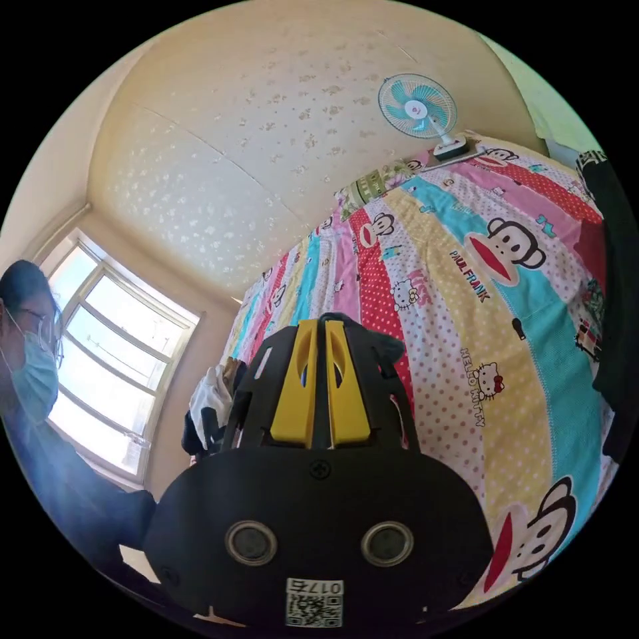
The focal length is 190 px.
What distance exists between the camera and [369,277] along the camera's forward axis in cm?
58.6

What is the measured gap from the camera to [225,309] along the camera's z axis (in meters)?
1.98

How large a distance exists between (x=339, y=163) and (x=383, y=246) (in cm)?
75.9

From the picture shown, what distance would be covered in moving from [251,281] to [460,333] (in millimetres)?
1784

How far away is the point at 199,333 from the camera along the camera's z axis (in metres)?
1.67

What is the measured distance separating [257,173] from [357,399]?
1.41 metres

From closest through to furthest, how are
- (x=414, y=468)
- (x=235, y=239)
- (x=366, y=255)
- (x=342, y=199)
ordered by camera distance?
(x=414, y=468)
(x=366, y=255)
(x=342, y=199)
(x=235, y=239)

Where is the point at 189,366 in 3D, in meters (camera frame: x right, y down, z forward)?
(-1.235, 0.386, 1.490)

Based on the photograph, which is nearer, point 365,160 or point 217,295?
point 365,160

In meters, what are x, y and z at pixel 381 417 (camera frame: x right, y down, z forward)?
(0.023, 0.035, 0.063)

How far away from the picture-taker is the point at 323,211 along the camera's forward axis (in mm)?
1151

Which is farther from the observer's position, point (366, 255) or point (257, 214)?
point (257, 214)

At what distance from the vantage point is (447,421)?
24.1 cm

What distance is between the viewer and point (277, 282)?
125.3 cm

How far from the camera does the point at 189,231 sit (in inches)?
50.52

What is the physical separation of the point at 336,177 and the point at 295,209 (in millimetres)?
359

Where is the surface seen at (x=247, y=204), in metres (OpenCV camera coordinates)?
(-0.525, -0.879, 1.123)

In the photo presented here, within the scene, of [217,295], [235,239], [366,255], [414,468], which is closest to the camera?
[414,468]

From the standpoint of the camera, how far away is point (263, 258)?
151.8cm

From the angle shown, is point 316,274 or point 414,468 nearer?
point 414,468

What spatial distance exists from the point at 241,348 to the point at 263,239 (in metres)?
0.87

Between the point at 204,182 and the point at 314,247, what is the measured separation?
99.4 centimetres

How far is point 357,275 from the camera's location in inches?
25.03
